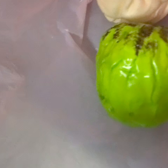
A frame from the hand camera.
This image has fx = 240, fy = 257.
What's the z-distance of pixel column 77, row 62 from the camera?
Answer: 0.22 m
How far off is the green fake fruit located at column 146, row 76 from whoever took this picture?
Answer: 0.15 m
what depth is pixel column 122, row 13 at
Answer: 0.17 m
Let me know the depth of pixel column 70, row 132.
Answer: 0.21 m
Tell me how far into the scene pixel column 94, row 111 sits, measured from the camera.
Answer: 0.21 m
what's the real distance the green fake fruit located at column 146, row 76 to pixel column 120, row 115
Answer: 0.03 m
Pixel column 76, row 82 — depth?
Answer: 0.22 m
